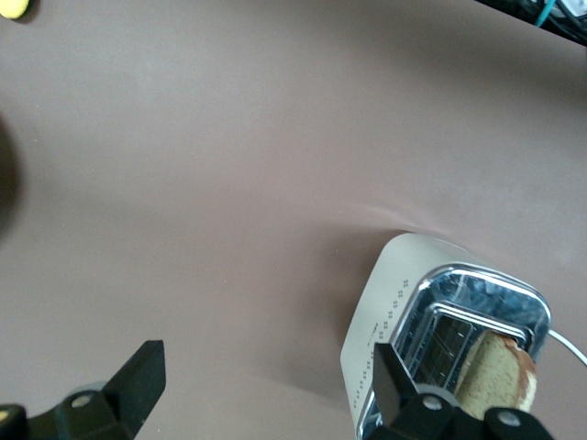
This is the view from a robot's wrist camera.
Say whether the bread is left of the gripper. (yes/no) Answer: no
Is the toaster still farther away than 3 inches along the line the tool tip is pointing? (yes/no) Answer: yes
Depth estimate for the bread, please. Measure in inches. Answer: 13.8 inches
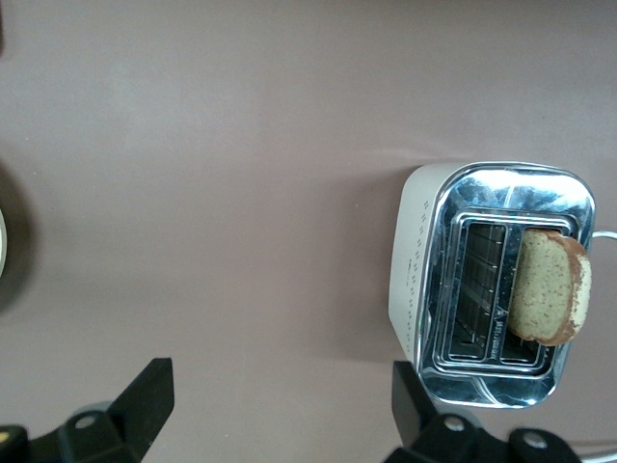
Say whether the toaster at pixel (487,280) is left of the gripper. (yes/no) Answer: no
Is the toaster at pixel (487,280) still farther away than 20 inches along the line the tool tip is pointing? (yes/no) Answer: no
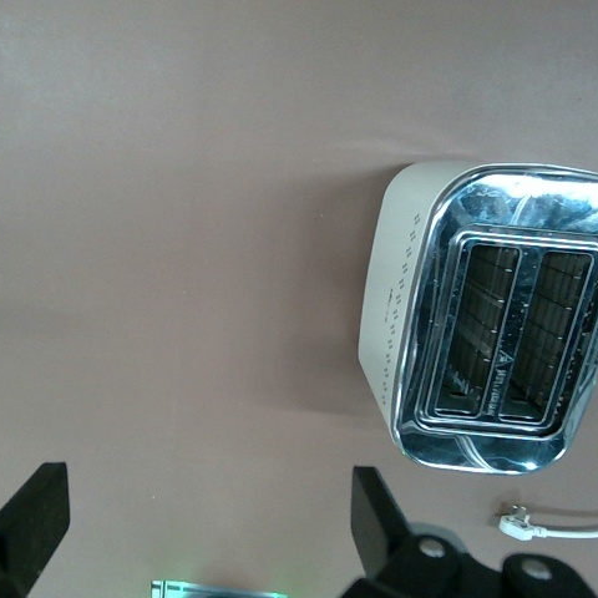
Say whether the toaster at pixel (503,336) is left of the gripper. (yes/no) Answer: no
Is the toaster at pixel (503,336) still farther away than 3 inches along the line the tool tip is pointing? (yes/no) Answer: yes
